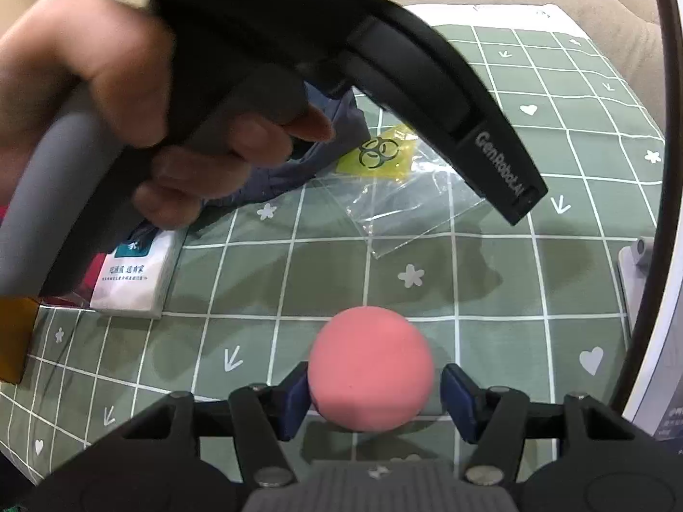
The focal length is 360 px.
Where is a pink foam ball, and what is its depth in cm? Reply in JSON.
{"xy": [370, 368], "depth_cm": 12.5}
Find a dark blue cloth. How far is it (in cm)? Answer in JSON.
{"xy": [308, 164], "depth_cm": 21.7}
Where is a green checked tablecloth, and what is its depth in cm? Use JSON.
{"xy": [505, 290], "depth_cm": 17.7}
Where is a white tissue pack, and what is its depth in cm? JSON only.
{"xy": [137, 271], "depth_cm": 19.7}
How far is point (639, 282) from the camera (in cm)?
15.9
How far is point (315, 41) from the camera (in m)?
0.065
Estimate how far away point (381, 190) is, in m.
0.215
